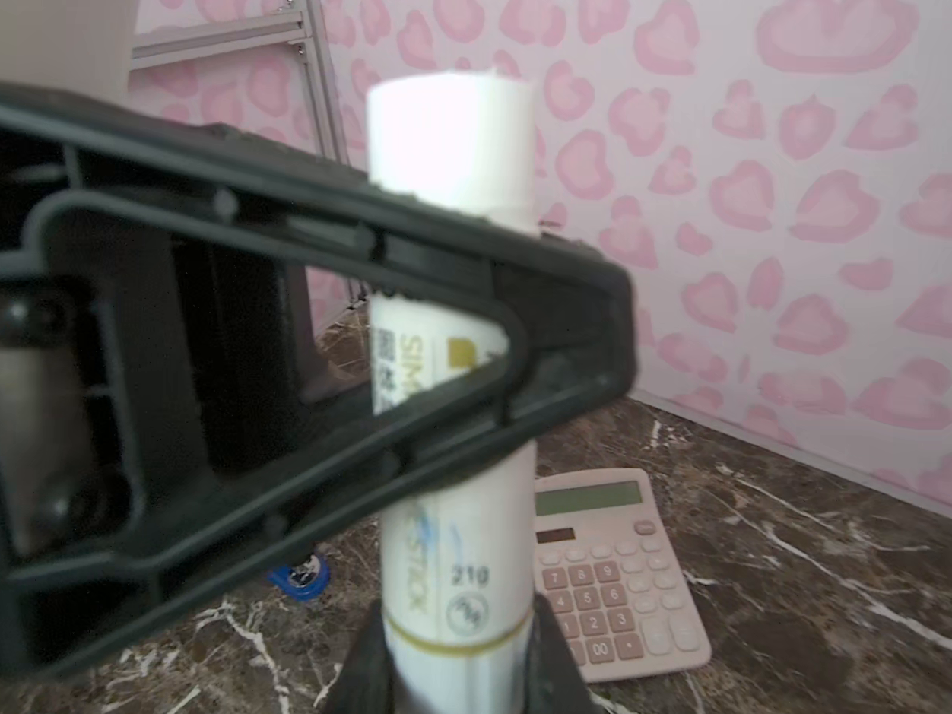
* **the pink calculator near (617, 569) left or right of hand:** Right
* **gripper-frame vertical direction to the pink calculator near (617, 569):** Down
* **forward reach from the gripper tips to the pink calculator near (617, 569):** 21 centimetres
